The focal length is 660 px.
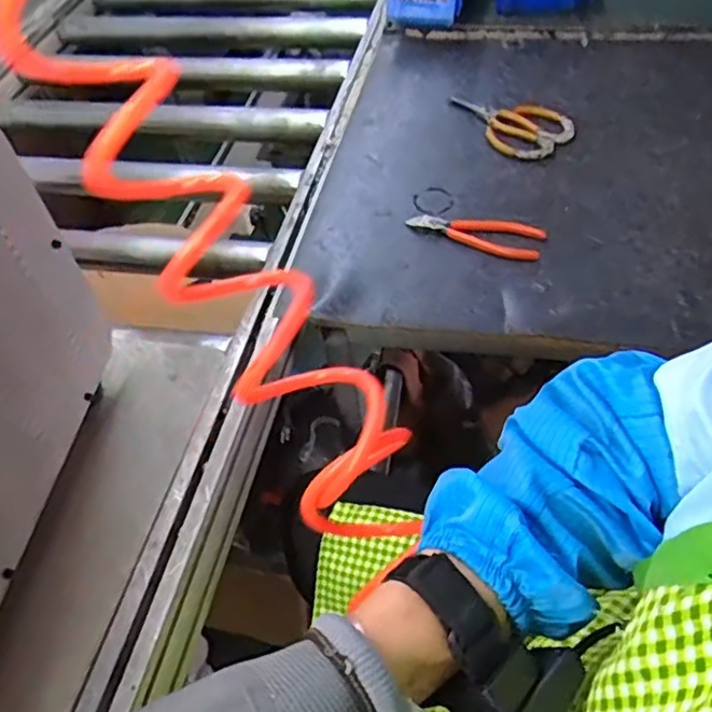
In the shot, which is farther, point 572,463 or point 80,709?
point 80,709

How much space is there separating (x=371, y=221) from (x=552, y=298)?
0.755 ft

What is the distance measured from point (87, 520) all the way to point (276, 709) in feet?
1.222

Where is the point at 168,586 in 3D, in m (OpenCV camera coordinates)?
(-0.148, 0.183, 0.525)

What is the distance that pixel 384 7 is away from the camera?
1042 mm

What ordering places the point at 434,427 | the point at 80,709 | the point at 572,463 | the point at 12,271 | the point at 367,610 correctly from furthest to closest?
1. the point at 434,427
2. the point at 12,271
3. the point at 80,709
4. the point at 572,463
5. the point at 367,610

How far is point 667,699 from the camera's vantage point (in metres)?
0.252

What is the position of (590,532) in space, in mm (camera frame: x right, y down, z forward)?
(123, 92, 339)

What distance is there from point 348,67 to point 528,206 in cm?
45.9

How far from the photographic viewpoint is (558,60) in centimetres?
96.1

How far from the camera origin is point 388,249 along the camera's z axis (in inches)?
28.82

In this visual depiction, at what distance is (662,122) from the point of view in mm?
840

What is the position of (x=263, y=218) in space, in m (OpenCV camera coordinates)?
(-0.166, -0.248, 1.210)

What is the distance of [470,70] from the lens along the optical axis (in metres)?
0.949

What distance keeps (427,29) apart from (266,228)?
43.3 cm

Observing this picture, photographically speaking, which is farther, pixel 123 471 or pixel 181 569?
pixel 123 471

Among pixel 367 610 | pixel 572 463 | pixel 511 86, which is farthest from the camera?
pixel 511 86

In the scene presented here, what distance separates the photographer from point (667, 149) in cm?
80.8

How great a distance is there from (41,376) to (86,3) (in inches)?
42.64

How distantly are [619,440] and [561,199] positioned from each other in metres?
0.485

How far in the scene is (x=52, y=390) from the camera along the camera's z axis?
0.563 metres

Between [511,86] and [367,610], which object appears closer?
[367,610]

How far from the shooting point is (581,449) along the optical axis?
33.6 cm
